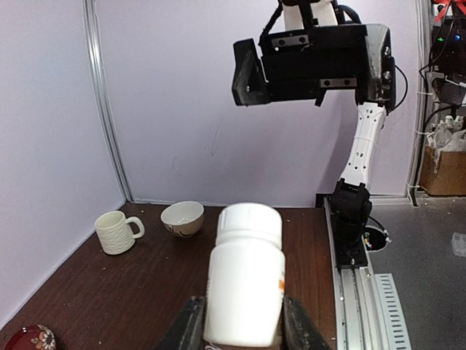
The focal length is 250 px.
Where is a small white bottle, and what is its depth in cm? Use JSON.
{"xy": [246, 269], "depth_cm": 8.7}
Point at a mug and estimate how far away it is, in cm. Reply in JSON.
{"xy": [117, 237], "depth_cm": 56.9}
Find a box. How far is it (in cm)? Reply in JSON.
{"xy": [448, 181], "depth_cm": 59.7}
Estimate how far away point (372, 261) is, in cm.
46.4
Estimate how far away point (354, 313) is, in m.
0.361
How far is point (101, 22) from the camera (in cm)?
64.3
